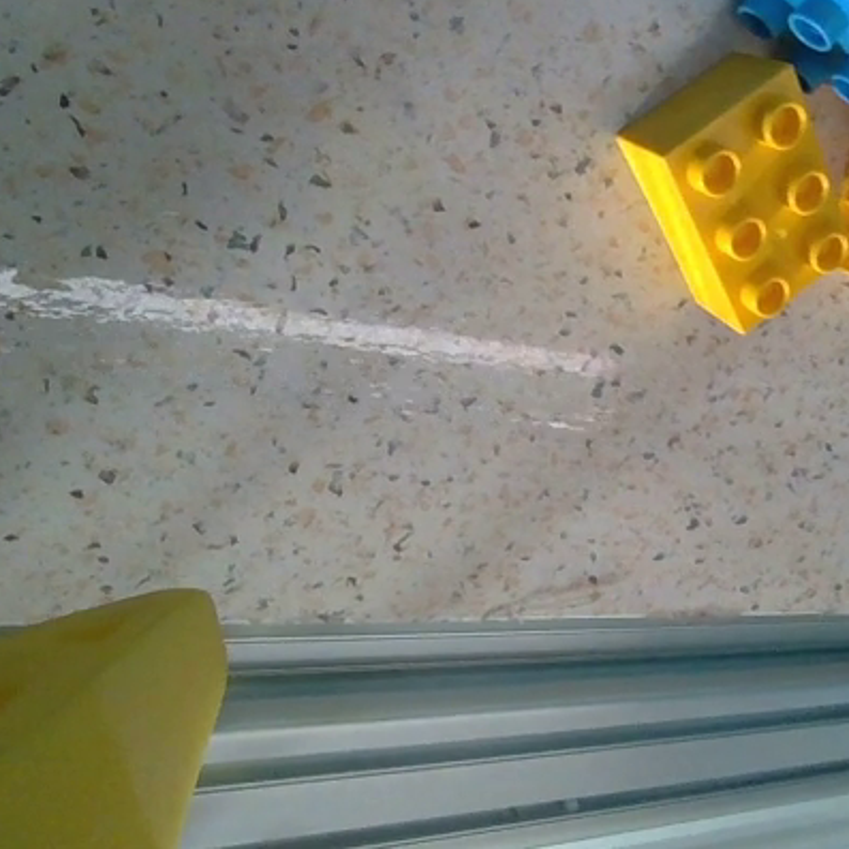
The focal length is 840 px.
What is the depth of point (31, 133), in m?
0.131
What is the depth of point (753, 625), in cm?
26.5
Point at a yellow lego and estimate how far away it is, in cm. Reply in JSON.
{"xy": [728, 165], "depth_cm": 15.8}
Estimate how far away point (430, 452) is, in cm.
18.5
